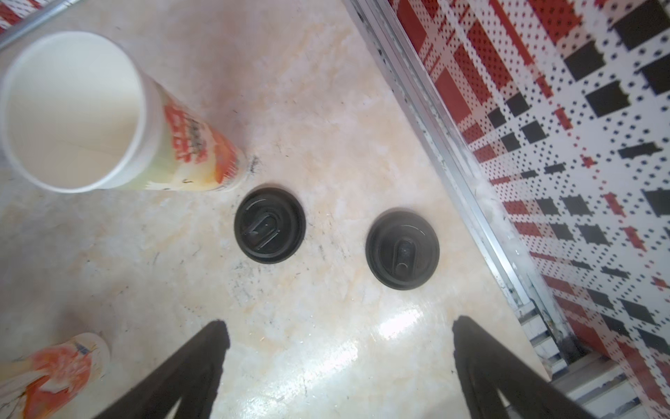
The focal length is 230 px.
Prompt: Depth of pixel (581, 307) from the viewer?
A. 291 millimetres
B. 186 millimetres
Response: A

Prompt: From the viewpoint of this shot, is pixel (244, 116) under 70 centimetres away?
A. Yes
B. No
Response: A

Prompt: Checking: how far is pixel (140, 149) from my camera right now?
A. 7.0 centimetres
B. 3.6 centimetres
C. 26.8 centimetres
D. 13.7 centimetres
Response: D

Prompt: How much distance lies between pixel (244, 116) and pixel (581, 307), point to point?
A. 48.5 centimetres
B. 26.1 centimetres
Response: A

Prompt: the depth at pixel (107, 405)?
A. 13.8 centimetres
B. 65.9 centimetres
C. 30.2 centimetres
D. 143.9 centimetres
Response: C

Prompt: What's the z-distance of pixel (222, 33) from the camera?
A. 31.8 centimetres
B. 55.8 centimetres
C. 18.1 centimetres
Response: A

